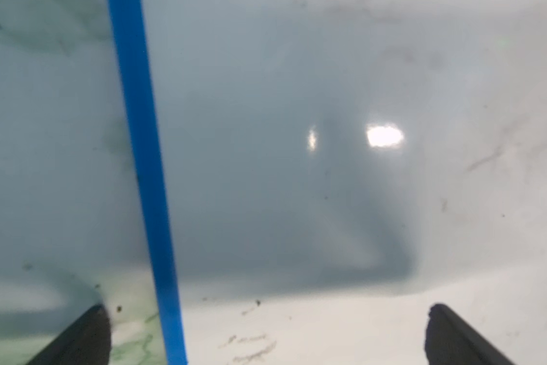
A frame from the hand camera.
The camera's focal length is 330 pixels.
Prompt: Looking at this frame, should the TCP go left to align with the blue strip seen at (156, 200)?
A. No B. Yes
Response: B

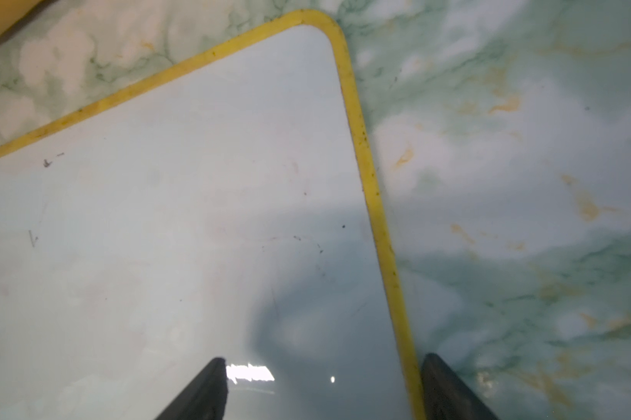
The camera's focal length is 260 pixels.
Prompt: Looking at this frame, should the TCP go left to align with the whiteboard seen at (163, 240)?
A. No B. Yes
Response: B

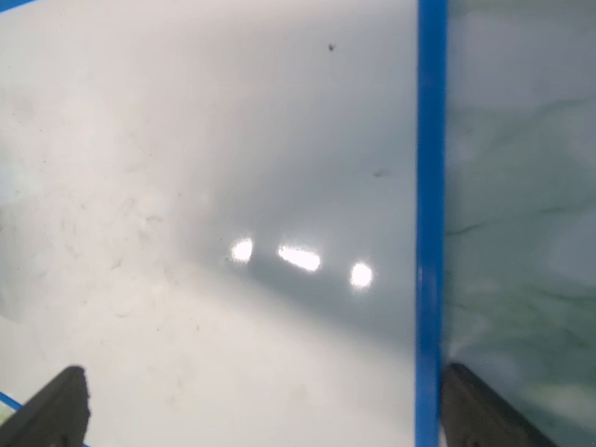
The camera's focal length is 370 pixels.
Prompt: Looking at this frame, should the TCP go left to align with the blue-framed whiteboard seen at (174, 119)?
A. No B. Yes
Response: B

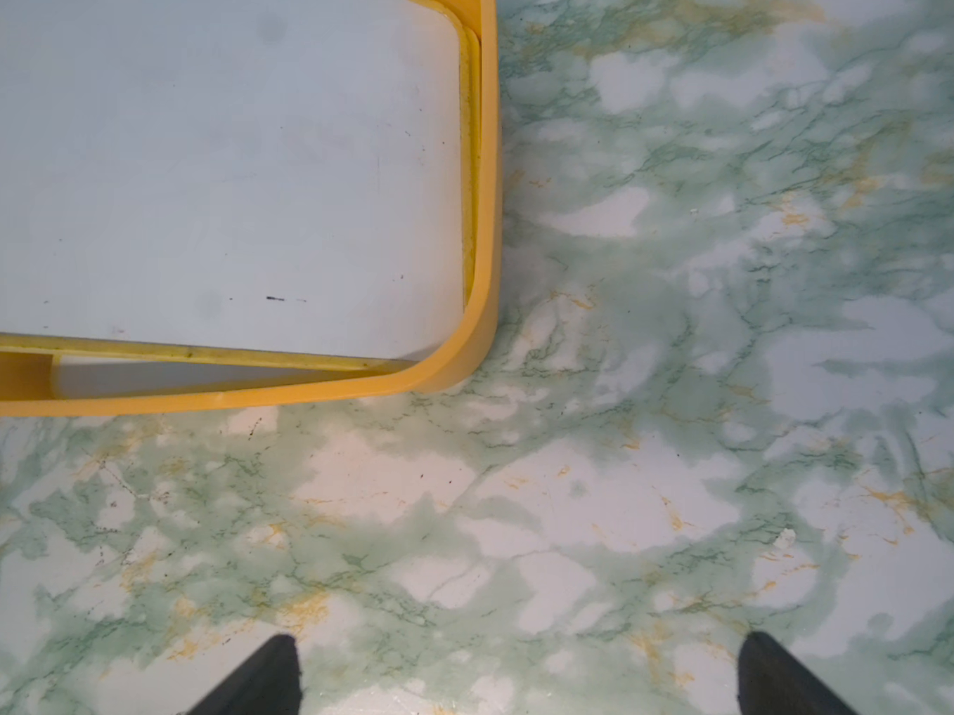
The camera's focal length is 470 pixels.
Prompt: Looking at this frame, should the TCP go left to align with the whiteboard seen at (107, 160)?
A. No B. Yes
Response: B

